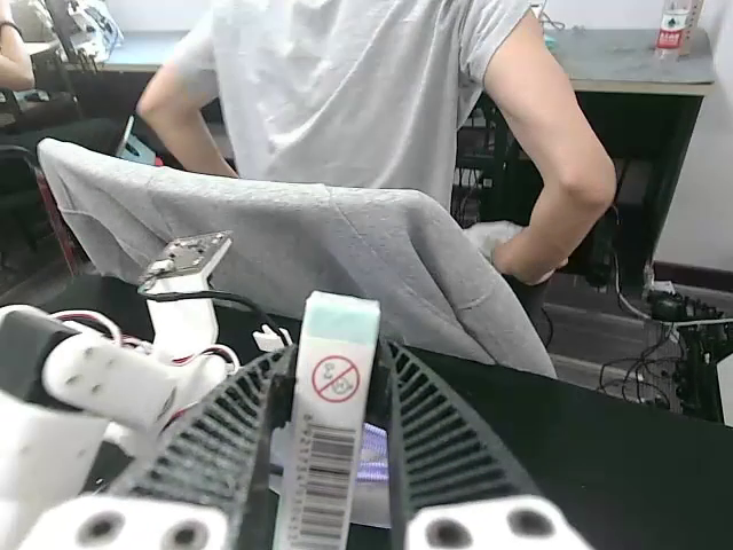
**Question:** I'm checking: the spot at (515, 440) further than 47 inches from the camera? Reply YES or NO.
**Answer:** NO

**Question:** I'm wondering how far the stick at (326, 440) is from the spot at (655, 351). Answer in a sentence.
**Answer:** That's roughly 65.6 inches.

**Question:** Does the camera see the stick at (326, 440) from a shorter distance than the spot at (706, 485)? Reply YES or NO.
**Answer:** YES

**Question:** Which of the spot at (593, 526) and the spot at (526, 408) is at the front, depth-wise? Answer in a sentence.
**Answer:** Pretty sure it's the spot at (593, 526).

